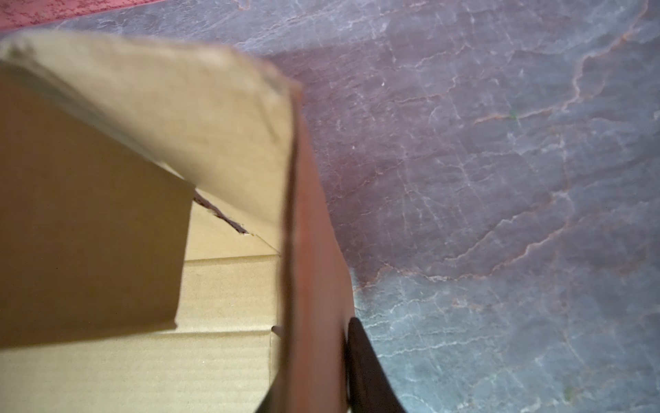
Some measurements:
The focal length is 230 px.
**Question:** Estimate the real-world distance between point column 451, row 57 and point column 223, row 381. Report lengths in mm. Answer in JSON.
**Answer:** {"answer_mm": 303}

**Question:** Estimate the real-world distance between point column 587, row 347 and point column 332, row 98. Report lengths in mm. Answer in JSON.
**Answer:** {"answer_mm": 244}

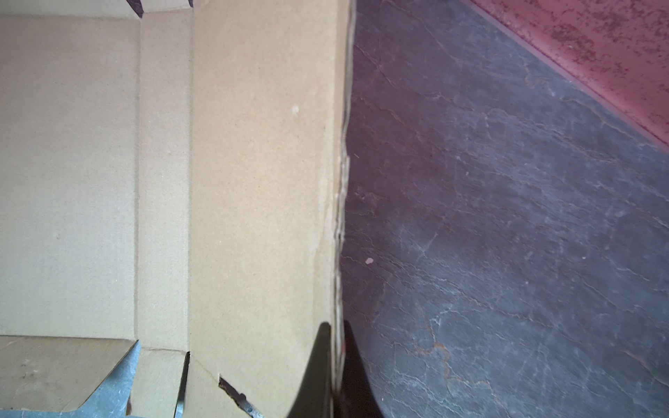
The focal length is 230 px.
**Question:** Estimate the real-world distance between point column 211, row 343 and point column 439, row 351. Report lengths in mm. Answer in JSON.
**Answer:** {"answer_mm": 195}

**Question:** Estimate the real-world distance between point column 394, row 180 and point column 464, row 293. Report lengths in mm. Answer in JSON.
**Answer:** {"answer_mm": 119}

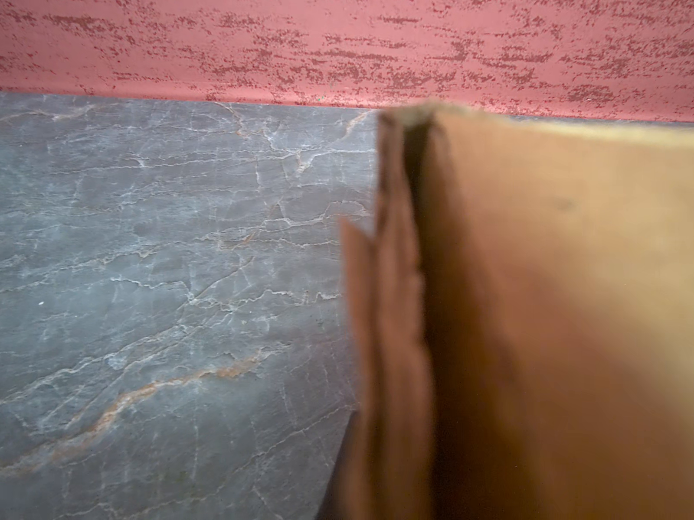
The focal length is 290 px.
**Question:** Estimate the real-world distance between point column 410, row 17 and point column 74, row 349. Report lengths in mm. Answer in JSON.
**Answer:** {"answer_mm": 347}

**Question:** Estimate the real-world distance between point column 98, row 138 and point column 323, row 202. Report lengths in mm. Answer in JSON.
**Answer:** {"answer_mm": 221}

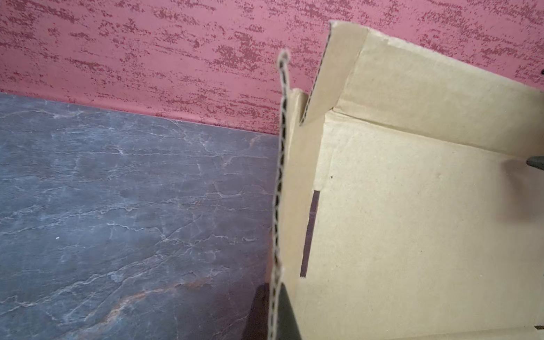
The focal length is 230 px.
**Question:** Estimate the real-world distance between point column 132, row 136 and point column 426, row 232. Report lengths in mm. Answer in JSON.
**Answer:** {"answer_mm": 367}

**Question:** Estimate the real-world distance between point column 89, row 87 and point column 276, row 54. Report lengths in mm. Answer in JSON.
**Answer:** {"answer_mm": 308}

